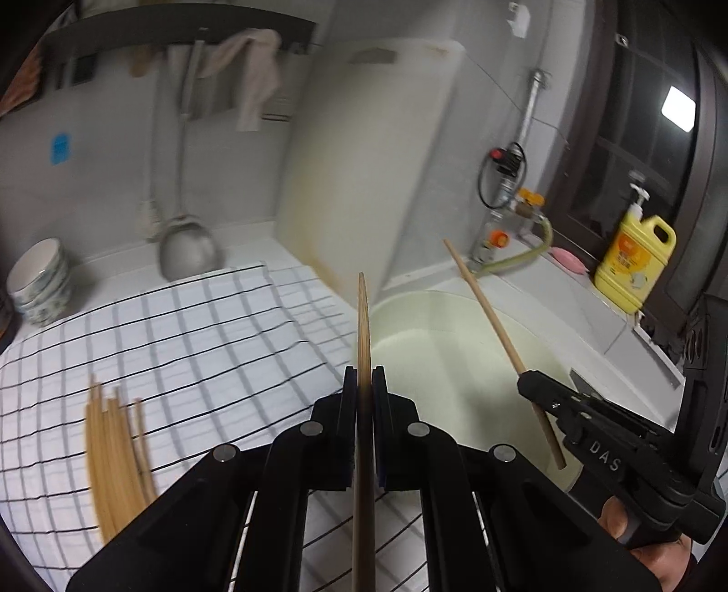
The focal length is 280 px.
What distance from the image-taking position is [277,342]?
318mm

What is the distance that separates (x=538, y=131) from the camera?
15.49 inches

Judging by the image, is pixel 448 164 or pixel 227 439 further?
pixel 448 164

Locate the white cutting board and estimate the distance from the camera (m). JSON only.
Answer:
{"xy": [364, 160], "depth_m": 0.328}

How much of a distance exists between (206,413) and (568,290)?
634 mm

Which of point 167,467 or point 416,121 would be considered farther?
point 416,121

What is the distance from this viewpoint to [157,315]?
284 mm

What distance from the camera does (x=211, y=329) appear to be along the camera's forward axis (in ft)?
1.008

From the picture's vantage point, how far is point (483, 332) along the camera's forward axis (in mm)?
374

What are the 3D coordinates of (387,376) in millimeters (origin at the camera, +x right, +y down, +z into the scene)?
(26, 79, 299)

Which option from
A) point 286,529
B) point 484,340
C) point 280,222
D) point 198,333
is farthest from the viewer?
point 280,222

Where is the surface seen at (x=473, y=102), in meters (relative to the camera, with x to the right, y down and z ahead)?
(0.153, -0.281, 0.292)

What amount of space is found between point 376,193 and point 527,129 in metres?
0.370

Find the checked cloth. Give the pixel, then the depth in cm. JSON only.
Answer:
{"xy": [182, 328], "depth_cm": 29.3}

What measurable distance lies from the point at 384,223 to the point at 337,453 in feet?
0.998

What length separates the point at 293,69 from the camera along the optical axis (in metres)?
0.324

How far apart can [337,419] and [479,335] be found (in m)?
0.339

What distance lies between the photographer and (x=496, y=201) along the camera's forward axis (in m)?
0.481

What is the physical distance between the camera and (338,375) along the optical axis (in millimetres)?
301
